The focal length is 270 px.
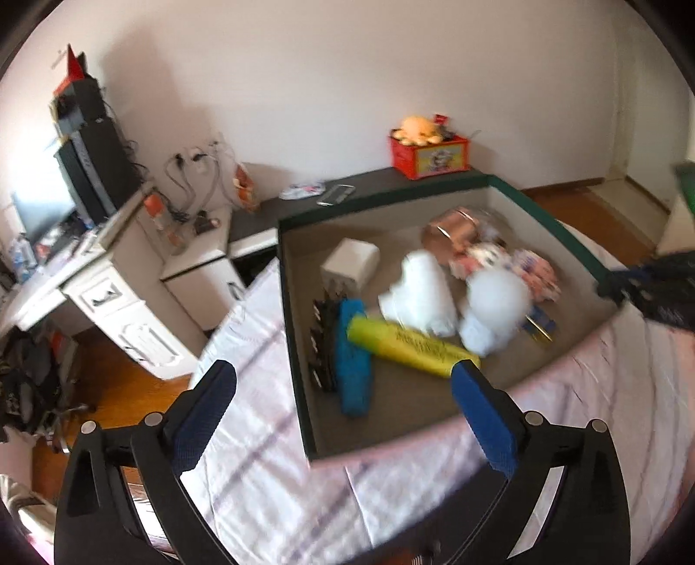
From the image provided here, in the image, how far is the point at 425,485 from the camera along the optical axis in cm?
13.1

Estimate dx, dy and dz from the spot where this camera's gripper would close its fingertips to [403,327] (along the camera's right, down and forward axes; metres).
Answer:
(0.046, -0.004, 0.061)

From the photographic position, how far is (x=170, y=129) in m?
0.803

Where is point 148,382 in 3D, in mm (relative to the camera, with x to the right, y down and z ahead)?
(-972, 490, 1031)

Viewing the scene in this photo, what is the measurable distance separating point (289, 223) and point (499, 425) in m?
0.256

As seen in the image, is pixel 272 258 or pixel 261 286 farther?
pixel 272 258

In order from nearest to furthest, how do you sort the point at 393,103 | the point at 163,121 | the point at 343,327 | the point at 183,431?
the point at 183,431, the point at 343,327, the point at 163,121, the point at 393,103

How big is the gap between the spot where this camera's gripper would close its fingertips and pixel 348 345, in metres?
0.071

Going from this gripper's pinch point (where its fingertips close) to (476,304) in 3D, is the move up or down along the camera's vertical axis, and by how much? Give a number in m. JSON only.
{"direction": "up", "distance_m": 0.022}

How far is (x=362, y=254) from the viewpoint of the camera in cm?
25.8

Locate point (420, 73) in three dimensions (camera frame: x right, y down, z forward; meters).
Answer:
(0.370, -0.985, 0.914)

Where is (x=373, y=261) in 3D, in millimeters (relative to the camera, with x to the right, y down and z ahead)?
(32, -24, 262)

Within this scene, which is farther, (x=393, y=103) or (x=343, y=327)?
(x=393, y=103)

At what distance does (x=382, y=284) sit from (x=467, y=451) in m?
0.166

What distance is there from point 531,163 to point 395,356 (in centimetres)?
200.4

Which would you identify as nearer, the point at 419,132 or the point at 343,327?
the point at 343,327

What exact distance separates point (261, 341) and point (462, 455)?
0.191 m

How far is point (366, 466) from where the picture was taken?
0.147 metres

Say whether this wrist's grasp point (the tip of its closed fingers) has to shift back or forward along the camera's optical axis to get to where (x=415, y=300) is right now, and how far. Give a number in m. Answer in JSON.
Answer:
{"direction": "forward", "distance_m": 0.053}

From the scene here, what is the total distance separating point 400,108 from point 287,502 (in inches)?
53.16

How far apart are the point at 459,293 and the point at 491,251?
0.160 ft

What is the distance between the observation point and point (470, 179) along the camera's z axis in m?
0.287

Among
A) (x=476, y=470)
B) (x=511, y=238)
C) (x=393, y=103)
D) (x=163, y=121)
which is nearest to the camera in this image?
(x=476, y=470)

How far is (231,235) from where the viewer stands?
0.997m

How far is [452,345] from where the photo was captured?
0.601 feet

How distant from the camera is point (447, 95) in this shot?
1009 mm

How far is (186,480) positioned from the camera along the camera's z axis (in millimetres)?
145
